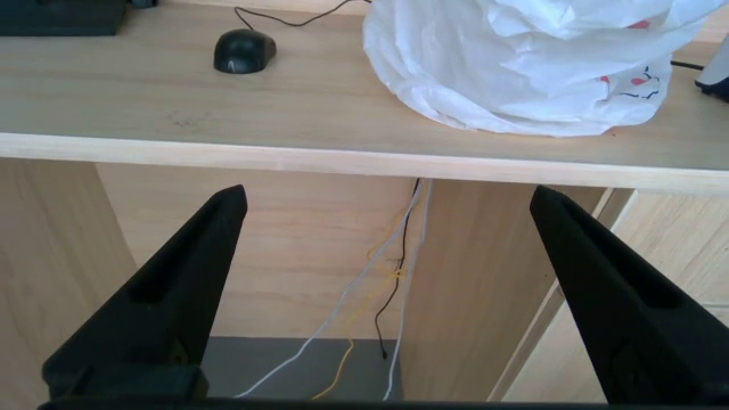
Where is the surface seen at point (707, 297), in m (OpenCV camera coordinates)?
(0.303, 0.076, 0.320)

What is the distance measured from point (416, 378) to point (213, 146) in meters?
0.752

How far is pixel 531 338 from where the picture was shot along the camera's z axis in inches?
14.17

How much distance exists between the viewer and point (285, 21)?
493 millimetres

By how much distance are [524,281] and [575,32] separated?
25.3cm

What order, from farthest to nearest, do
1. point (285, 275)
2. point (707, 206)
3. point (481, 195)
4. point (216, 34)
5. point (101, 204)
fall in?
point (285, 275) > point (101, 204) > point (481, 195) > point (216, 34) > point (707, 206)

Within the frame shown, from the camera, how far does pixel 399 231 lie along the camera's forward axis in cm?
80.1

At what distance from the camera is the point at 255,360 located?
1.006 meters

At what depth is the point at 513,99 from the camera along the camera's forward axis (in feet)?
0.798

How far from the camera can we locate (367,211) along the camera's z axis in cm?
77.7

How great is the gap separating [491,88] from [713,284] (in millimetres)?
261

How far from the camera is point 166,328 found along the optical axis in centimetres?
7.4

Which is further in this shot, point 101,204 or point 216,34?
point 101,204

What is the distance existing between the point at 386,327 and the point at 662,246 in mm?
799

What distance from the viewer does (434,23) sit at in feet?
0.952

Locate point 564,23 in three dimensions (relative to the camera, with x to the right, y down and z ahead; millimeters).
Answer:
(110, -102, 199)

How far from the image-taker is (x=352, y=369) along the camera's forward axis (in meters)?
0.989

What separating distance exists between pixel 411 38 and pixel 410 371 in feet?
2.587

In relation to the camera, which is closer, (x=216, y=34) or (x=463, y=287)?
(x=216, y=34)

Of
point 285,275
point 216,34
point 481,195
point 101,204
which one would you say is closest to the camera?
point 216,34

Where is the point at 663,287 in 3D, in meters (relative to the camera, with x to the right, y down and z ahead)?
(0.069, 0.018, 0.084)

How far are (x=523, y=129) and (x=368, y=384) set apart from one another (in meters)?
0.879
